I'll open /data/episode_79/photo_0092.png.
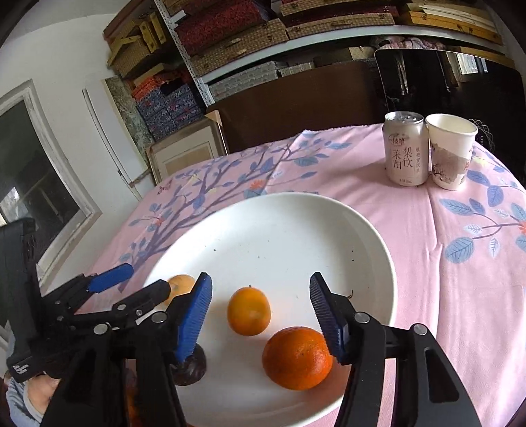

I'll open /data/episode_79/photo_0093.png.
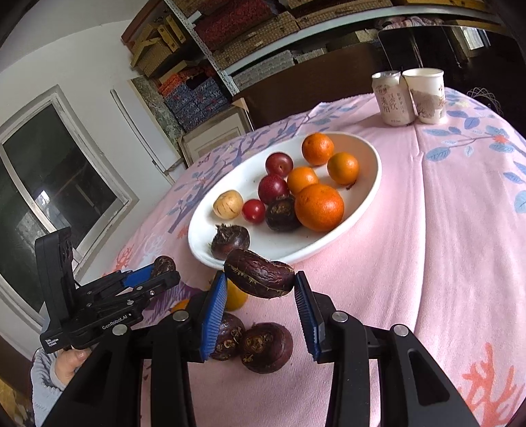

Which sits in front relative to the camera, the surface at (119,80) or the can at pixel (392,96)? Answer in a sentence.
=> Between the surface at (119,80) and the can at pixel (392,96), the one more in the foreground is the can at pixel (392,96).
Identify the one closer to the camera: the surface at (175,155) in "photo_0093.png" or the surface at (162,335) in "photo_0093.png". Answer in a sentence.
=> In the comparison between the surface at (175,155) in "photo_0093.png" and the surface at (162,335) in "photo_0093.png", the closer to the camera is the surface at (162,335) in "photo_0093.png".
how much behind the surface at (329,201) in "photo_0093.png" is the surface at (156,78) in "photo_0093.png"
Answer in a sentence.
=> Measured from the camera, the surface at (156,78) in "photo_0093.png" sits behind the surface at (329,201) in "photo_0093.png" by 113.8 cm.
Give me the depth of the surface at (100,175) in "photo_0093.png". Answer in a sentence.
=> In camera coordinates, the surface at (100,175) in "photo_0093.png" has a depth of 111.5 cm.
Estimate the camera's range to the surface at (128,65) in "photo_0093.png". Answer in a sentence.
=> From the lens, the surface at (128,65) in "photo_0093.png" is about 113.2 cm away.
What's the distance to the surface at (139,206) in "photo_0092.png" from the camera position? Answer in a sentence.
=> The surface at (139,206) in "photo_0092.png" has a depth from the camera of 54.3 cm.
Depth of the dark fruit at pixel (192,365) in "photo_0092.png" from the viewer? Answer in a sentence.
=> The range from the camera to the dark fruit at pixel (192,365) in "photo_0092.png" is 12.7 cm.
